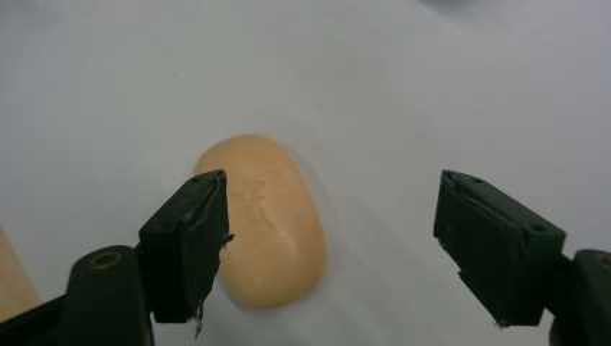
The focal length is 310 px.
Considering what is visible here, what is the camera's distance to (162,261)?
0.216 feet

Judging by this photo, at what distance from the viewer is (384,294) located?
165 millimetres

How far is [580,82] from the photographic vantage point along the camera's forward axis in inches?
8.52

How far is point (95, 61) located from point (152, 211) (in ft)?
0.394

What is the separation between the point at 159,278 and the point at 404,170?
0.155 metres

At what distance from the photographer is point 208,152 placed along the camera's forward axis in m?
0.169

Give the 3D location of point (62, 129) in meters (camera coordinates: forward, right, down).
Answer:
(0.195, -0.152, -0.027)

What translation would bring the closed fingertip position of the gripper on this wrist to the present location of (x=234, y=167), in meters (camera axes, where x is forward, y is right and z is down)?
(0.048, -0.045, -0.009)

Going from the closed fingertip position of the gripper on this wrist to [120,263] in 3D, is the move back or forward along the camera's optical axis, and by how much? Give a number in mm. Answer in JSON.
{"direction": "back", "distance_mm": 50}

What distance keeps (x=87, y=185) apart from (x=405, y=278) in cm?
18.9

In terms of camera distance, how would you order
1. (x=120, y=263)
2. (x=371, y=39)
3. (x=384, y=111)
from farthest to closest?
(x=371, y=39)
(x=384, y=111)
(x=120, y=263)

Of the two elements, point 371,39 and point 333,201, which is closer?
point 333,201

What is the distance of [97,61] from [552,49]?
32.4cm

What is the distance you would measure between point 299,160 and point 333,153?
22 mm

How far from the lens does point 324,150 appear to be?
0.635 ft

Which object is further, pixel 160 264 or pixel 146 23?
pixel 146 23

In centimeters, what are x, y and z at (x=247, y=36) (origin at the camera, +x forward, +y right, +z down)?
(22.5, -4.2, -9.8)

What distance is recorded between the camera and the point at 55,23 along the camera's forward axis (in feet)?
0.737

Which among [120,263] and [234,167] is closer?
[120,263]

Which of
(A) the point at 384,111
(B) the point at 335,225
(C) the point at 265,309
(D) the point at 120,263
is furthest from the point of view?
(A) the point at 384,111

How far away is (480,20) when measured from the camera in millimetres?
235

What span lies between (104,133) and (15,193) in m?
0.058

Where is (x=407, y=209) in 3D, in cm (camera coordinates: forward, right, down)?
(18.2, 5.9, 2.2)

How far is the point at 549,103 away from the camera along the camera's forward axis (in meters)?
0.210

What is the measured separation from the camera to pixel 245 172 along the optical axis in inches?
6.27

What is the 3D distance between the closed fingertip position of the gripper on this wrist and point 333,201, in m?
0.071

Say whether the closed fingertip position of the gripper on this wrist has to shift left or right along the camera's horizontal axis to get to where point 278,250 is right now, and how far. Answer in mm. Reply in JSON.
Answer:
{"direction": "left", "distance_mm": 21}
